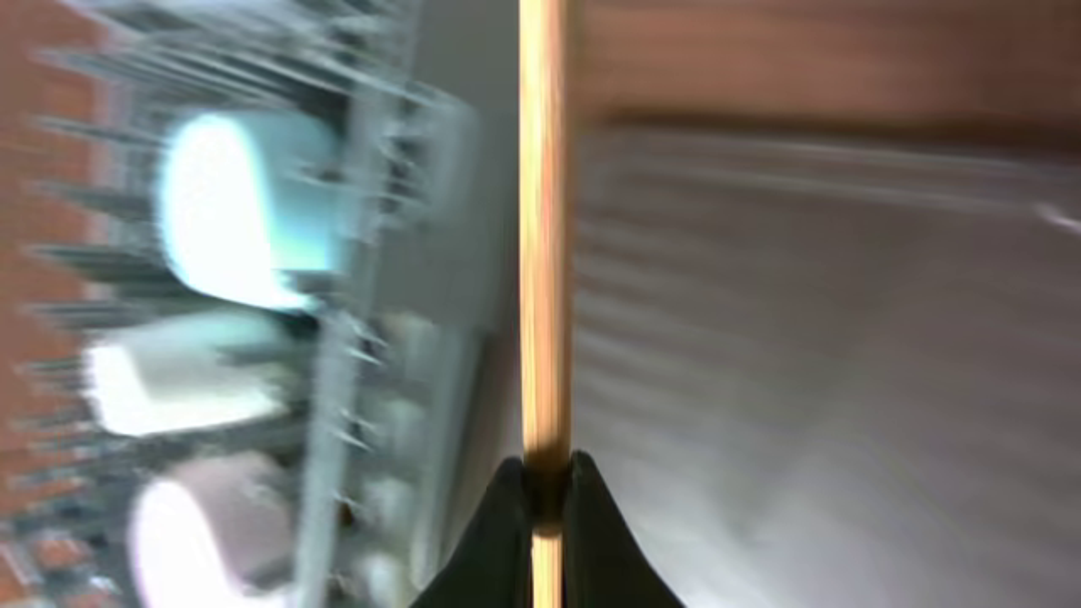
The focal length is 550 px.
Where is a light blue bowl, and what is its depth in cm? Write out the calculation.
Location: (245, 217)
Endpoints: (243, 302), (249, 110)
Size in pixels = sqrt((249 - 243)^2 + (302 - 110)^2) = 192 px
Real size ≈ 10.4 cm
Depth = focal length * real size / size in pixels = 550 * 10.4 / 192 = 29.8 cm
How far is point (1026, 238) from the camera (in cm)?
17.9
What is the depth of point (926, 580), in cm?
19.4
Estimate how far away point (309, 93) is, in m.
0.336
